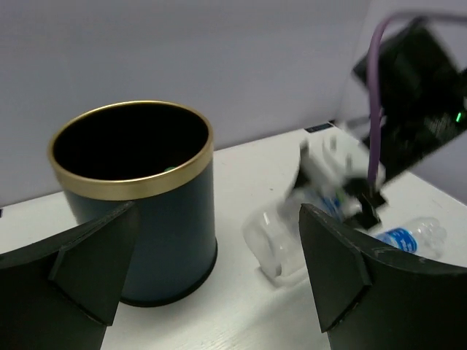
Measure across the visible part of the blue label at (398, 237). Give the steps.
Real span ≈ 6.1 cm
Edges: (385, 232), (416, 245)
Apparent span = √((416 − 385)² + (245 − 232)²) = 34 px
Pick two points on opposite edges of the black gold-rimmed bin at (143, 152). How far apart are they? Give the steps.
Real span ≈ 33.9 cm
Edges: (112, 105), (197, 287)
Apparent span = √((197 − 112)² + (287 − 105)²) = 201 px
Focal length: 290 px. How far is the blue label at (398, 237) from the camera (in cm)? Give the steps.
Distance from the camera = focal length × real span ÷ apparent span = 290 × 6.1 ÷ 34 = 52.0 cm
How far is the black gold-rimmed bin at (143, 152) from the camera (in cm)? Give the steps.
Distance from the camera = focal length × real span ÷ apparent span = 290 × 33.9 ÷ 201 = 48.9 cm
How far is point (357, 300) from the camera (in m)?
0.081
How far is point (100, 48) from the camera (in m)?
0.566
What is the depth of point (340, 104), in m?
1.006
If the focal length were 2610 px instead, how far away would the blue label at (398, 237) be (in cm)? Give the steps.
Distance from the camera = focal length × real span ÷ apparent span = 2610 × 6.1 ÷ 34 = 468.3 cm
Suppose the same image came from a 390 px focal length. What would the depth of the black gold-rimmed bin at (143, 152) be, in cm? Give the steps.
Distance from the camera = focal length × real span ÷ apparent span = 390 × 33.9 ÷ 201 = 65.8 cm
